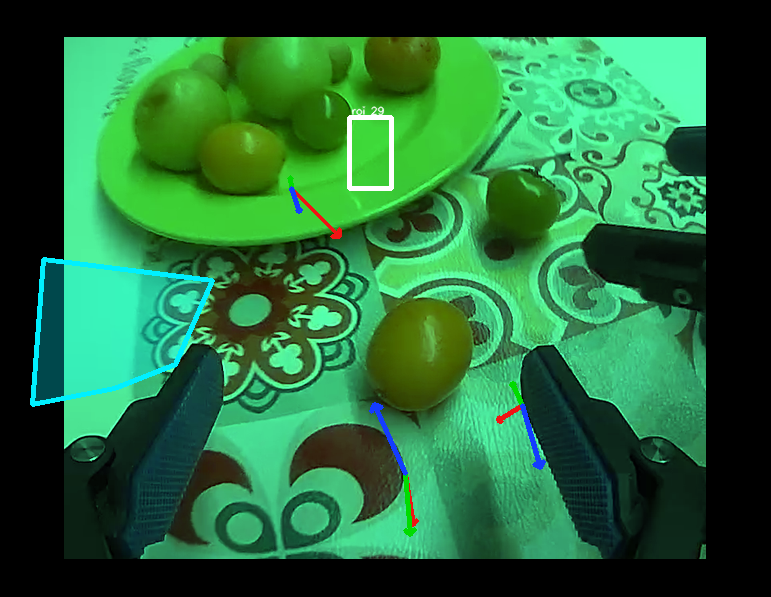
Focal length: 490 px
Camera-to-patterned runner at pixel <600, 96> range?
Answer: Roughly 9.7 inches
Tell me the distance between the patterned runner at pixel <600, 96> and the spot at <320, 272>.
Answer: Roughly 7.5 inches
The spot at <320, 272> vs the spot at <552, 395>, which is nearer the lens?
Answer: The spot at <552, 395>
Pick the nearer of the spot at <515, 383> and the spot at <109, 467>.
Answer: The spot at <109, 467>
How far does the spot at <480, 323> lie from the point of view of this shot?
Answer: Roughly 6.8 inches
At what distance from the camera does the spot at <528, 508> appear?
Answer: Roughly 5.3 inches
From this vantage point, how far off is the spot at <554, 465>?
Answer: Roughly 3.9 inches
